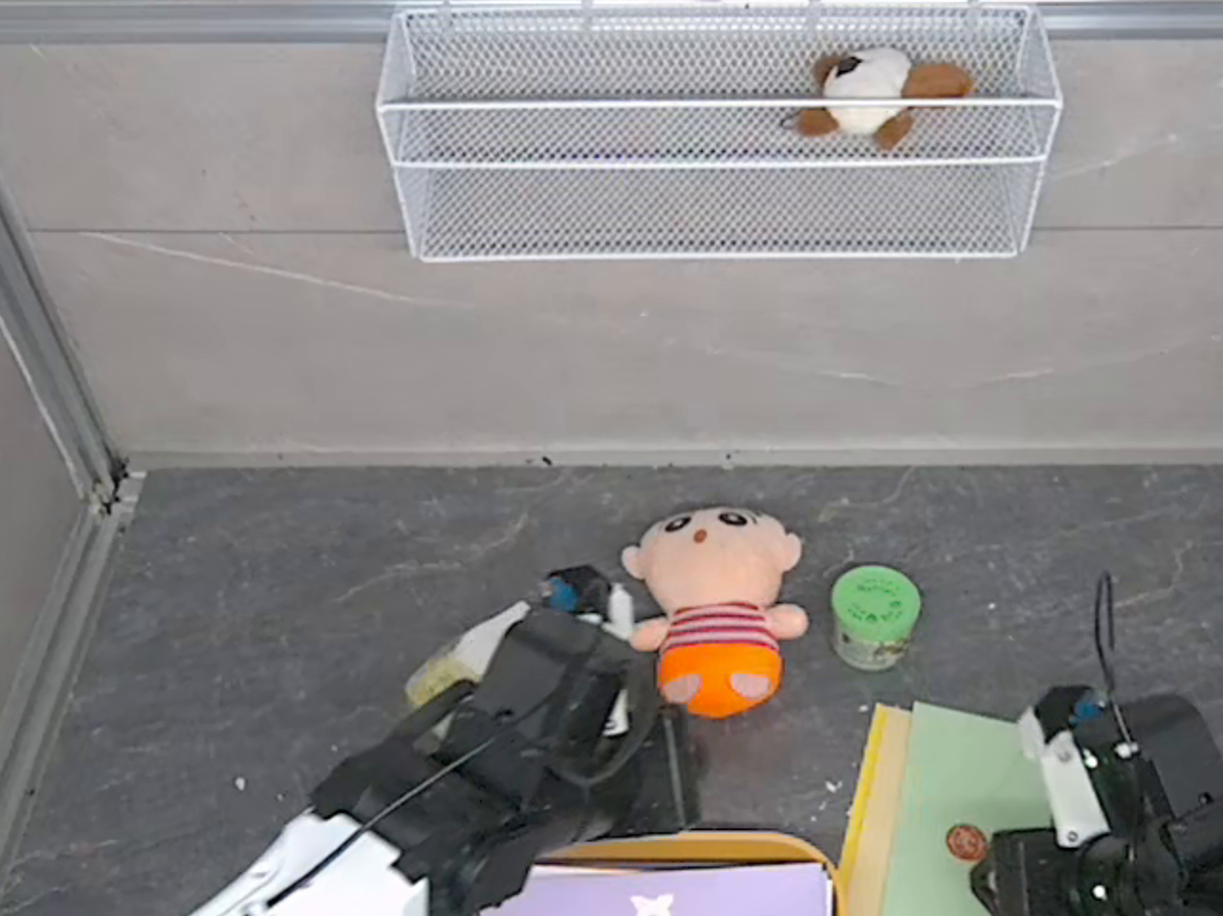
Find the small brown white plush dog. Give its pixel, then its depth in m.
(873, 94), 0.883 m
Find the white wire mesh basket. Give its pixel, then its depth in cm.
(814, 130), 90.0 cm
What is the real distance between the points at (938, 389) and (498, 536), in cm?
40.2
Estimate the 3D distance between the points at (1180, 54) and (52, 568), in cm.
100.5
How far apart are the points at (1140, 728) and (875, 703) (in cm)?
38.4
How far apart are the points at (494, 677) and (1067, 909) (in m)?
0.369
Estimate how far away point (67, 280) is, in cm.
112.1
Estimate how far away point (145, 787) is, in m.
1.026
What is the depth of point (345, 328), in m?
1.160
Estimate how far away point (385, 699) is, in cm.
107.2
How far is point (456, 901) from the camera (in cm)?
57.6
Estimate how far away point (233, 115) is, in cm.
100.9
